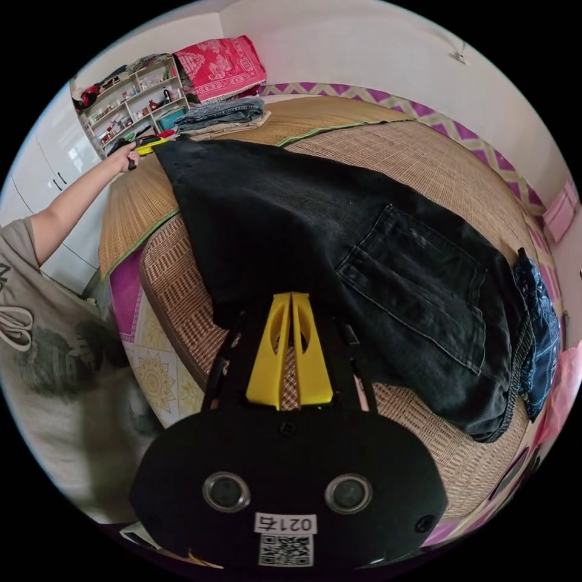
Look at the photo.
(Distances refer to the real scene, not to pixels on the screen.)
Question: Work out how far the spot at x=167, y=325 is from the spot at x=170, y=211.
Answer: 10.8 inches

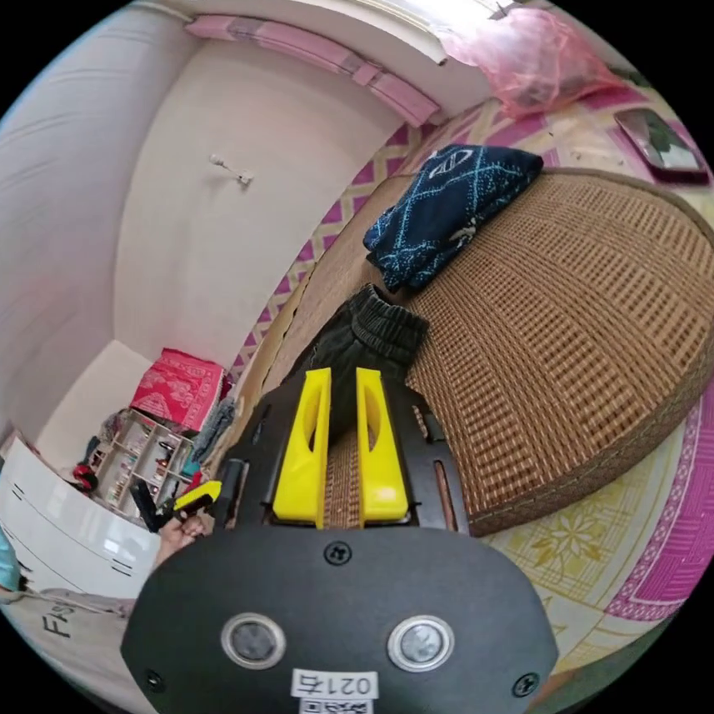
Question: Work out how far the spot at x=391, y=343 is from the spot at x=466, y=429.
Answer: 5.4 inches

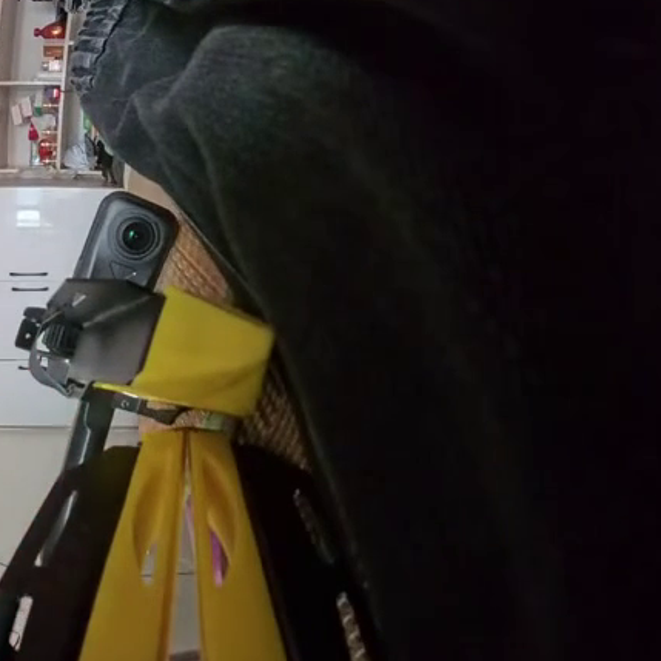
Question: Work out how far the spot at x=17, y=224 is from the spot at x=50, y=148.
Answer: 30.3 inches

